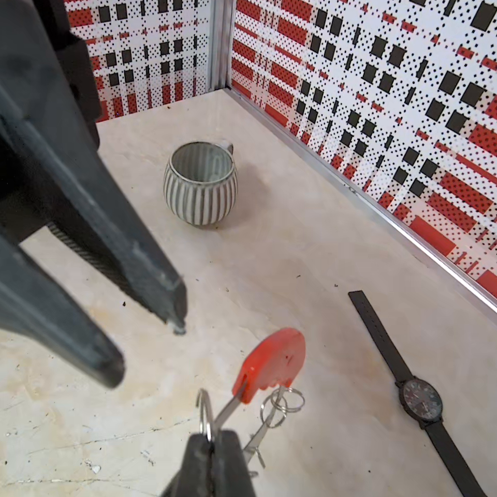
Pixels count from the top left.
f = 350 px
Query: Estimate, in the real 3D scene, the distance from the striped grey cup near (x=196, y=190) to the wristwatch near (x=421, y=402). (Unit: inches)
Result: 12.8
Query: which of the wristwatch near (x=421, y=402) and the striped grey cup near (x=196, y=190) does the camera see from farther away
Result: striped grey cup
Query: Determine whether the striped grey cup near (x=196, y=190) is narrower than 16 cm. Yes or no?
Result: Yes.
